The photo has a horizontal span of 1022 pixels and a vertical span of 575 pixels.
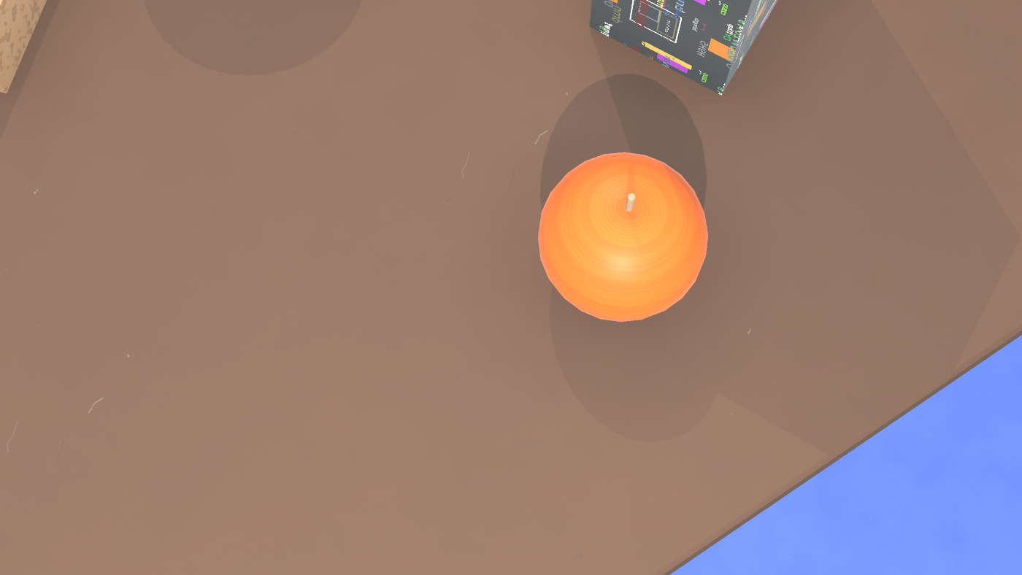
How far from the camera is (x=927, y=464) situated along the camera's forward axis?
1.42m

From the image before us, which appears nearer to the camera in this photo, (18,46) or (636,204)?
(636,204)

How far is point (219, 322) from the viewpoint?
546 mm

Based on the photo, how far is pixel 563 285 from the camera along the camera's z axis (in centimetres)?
51.6

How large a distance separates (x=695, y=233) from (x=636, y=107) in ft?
0.28

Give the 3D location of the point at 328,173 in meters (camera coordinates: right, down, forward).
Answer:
(-0.071, -0.044, 0.565)

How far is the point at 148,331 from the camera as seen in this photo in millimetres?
544

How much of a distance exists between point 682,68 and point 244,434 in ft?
0.72

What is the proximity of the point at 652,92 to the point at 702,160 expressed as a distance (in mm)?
35

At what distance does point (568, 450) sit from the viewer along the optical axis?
53.1cm

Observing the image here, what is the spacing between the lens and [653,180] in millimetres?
507

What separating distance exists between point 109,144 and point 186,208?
4.2cm

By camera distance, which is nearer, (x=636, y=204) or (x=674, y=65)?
(x=636, y=204)

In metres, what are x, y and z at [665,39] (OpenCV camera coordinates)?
(0.060, -0.096, 0.562)

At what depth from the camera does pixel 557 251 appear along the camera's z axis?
0.51 m

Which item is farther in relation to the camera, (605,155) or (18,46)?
(18,46)

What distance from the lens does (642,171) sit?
50.9 cm

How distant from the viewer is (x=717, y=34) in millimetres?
539

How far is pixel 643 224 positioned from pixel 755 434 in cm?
9.3

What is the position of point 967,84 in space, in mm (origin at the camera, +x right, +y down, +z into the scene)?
(181, -81, 580)

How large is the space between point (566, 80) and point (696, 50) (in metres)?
0.05
